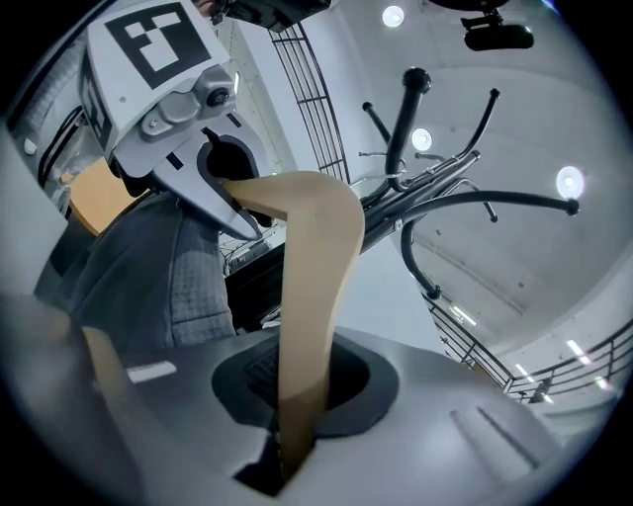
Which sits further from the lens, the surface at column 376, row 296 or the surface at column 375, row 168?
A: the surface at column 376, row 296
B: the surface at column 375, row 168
B

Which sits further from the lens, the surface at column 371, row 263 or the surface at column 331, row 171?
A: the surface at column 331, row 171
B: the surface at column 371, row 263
A

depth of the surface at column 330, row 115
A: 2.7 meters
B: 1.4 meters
A

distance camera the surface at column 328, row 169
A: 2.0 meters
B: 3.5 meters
B

